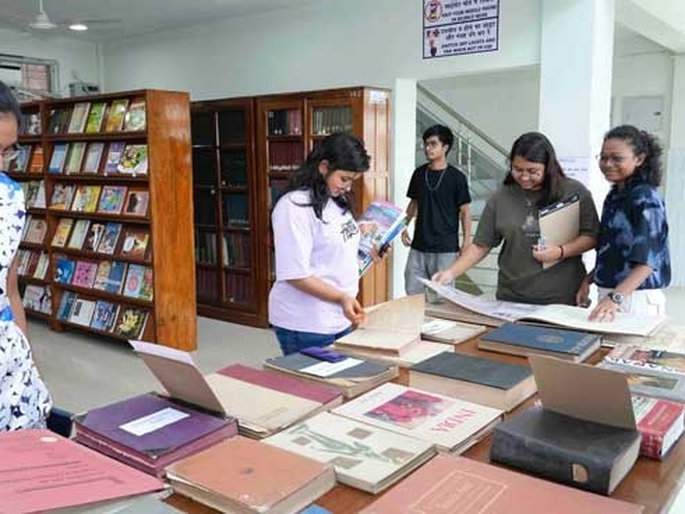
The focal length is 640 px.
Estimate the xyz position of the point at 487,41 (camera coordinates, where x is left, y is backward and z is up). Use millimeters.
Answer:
(-1051, -4739, 1567)

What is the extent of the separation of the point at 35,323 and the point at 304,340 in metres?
4.51

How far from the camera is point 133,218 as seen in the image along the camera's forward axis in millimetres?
4743

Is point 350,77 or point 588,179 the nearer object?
point 588,179

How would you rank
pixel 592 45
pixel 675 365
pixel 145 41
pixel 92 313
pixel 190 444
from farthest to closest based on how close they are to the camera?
pixel 145 41 → pixel 92 313 → pixel 592 45 → pixel 675 365 → pixel 190 444

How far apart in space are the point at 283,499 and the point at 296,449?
0.18 meters

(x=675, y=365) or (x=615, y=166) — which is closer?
(x=675, y=365)

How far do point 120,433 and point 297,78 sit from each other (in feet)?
16.5

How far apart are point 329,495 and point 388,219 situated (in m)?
1.65

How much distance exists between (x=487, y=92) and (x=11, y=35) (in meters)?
5.73

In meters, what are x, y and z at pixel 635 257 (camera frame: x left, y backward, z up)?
(-1.02, -2.31, 0.00)

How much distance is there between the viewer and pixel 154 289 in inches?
183

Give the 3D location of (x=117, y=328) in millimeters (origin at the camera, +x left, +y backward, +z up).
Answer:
(1762, -4956, -564)

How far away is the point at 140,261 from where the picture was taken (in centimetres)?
474

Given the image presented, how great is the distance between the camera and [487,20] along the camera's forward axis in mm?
4699

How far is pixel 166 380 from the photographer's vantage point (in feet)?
4.22

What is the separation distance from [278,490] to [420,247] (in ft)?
12.4

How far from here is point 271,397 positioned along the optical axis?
4.52ft

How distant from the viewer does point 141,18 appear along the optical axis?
6235 mm

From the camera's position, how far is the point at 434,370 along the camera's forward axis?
152 cm

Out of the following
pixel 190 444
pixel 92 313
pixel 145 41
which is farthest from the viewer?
pixel 145 41

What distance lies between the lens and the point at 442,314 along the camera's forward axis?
2.21 metres

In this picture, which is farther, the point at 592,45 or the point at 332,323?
the point at 592,45
